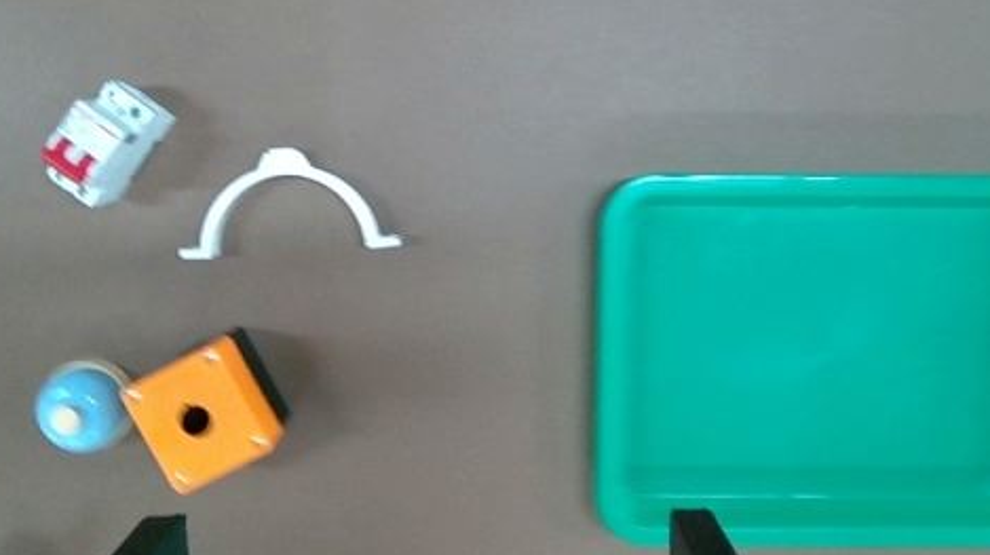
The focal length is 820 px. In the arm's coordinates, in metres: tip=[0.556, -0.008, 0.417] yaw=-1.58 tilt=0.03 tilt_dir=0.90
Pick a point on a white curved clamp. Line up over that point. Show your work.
White curved clamp: at (275, 163)
Going straight down, the gripper lands at: (479, 256)
Error right in the image ≈ -0.139 m
Error up in the image ≈ 0.069 m
Image right, in the arm's axes = (cos(yaw), sin(yaw)) = (cos(-1.58), sin(-1.58)) = (-0.009, -1.000)
Image up, in the arm's axes = (-sin(yaw), cos(yaw)) = (1.000, -0.009)
Move = error right * image right + error up * image up = -0.139 * (-0.009, -1.000) + 0.069 * (1.000, -0.009) = (0.070, 0.138) m
New position = tip + move = (0.556, -0.008) + (0.070, 0.138) = (0.626, 0.130) m
Length of the move = sqrt(0.070^2 + 0.138^2) = 0.155 m
Lined up before moving (within 0.02 m)? 0.155 >= 0.02, so no
